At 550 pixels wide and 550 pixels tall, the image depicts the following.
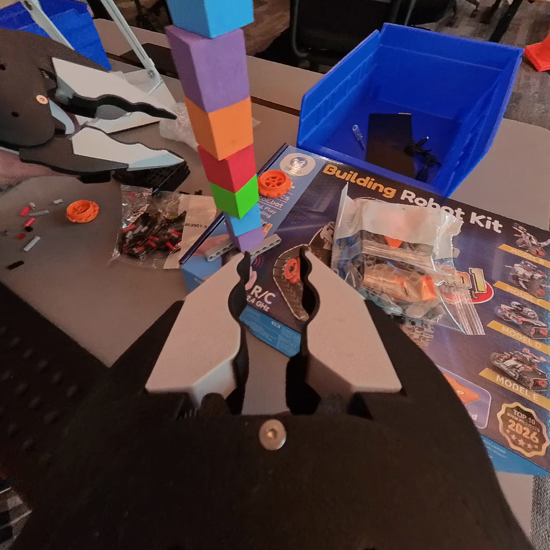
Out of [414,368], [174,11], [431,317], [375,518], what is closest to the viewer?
[375,518]

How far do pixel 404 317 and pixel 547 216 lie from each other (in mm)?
316

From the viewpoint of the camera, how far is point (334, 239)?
214 mm

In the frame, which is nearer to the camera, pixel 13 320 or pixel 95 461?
pixel 95 461

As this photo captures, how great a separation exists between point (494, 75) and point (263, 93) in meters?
0.398

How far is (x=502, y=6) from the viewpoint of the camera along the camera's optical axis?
2.681 meters

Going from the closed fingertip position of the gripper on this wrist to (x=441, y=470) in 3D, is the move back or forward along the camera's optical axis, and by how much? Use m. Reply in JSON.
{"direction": "back", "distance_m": 0.107}

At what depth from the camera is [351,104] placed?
1.374 ft

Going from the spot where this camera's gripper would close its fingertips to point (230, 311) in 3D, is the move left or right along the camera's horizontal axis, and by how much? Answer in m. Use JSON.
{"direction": "left", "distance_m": 0.017}

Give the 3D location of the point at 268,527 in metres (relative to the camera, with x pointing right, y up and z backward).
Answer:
(-0.001, -0.042, -0.038)

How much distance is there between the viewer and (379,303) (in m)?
0.182

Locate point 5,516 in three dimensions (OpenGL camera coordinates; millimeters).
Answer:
(-243, -218, -208)

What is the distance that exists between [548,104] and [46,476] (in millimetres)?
3072

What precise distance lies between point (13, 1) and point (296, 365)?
613 mm

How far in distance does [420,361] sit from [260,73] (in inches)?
26.75

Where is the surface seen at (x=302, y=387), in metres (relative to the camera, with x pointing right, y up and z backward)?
(0.026, -0.107, -0.220)

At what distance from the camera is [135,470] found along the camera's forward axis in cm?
4.4

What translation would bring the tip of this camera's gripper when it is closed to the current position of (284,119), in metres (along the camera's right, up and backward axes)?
(0.017, 0.284, -0.291)

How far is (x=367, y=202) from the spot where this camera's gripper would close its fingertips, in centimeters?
12.1

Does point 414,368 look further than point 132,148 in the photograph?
No

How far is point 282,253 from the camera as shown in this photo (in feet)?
0.756

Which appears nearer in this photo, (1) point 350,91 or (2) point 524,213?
(2) point 524,213

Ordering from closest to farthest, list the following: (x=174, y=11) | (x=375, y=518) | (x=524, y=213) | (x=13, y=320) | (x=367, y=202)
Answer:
(x=375, y=518), (x=174, y=11), (x=367, y=202), (x=13, y=320), (x=524, y=213)

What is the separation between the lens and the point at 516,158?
0.376 metres

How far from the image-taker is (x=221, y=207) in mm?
179

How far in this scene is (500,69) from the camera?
35.7 centimetres

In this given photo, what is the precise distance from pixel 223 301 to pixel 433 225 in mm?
204
